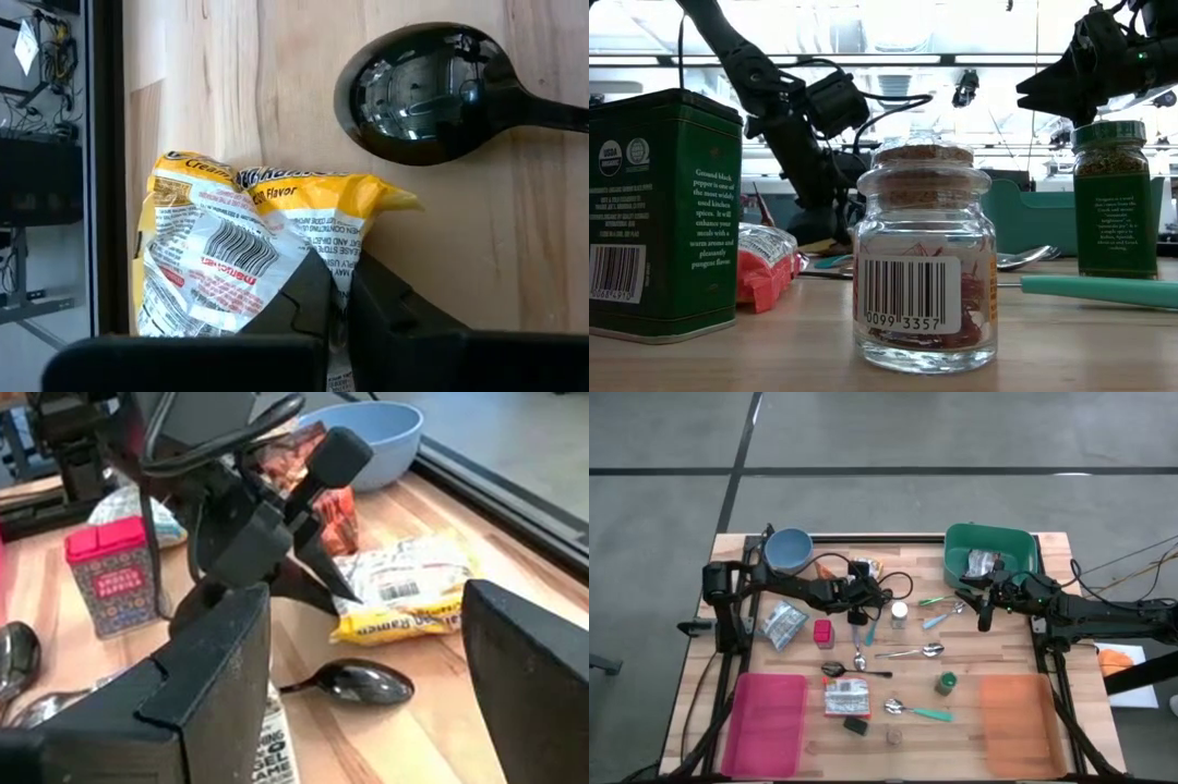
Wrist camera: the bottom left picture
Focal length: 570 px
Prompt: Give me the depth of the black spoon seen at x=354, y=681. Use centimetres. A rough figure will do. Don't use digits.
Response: thirty-seven centimetres

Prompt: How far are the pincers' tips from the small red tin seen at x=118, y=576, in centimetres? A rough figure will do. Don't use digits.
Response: thirty-nine centimetres

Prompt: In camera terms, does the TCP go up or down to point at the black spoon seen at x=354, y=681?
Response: down

